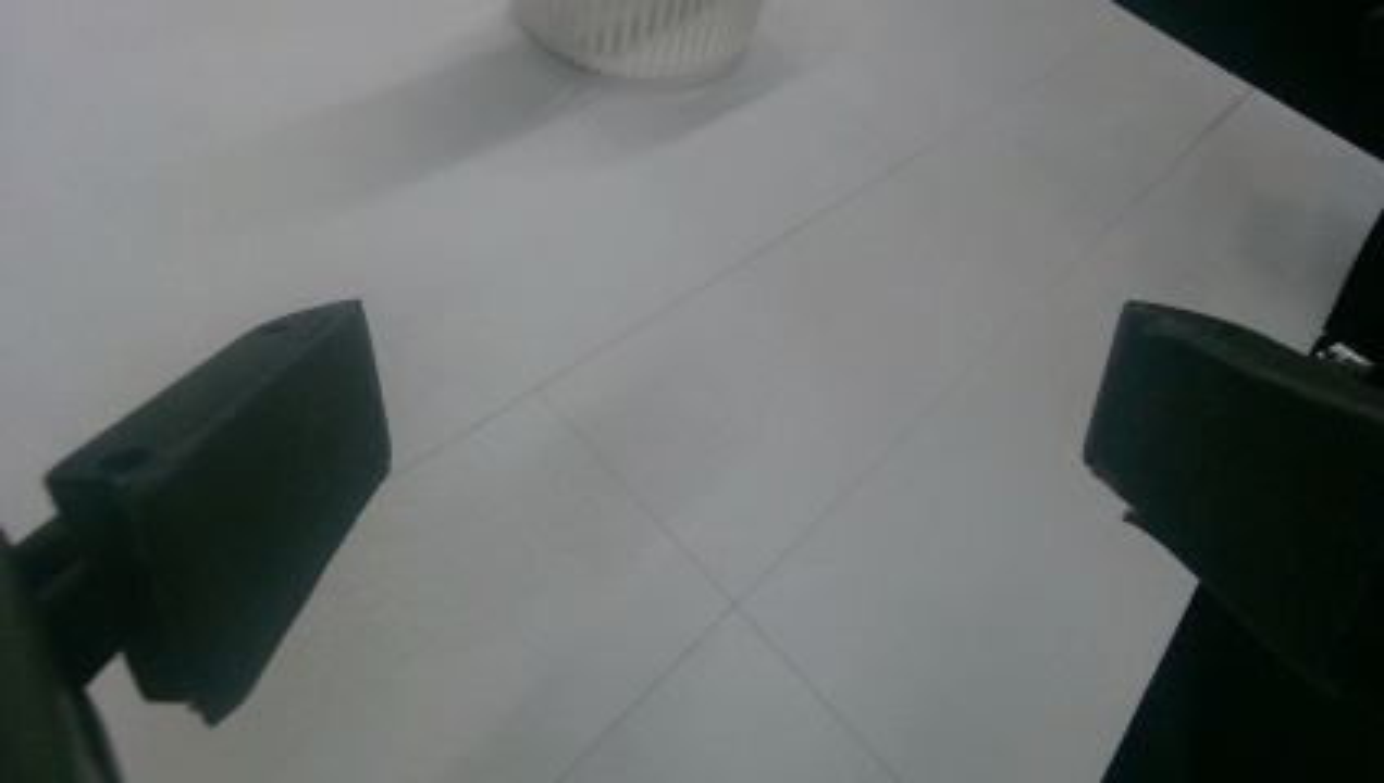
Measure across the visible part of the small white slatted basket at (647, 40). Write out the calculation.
Real span: about 9.9 cm
Opposite edges: (540, 39), (749, 39)
Span in the image = 749 - 540 = 209 px
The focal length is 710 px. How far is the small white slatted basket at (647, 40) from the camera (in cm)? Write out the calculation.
Depth = focal length * real span / span in the image = 710 * 9.9 / 209 = 33.6 cm
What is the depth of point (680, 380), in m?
0.248
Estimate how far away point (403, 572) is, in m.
0.191
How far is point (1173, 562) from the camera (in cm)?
25.5
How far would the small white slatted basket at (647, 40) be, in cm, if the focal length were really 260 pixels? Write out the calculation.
Depth = focal length * real span / span in the image = 260 * 9.9 / 209 = 12.3 cm
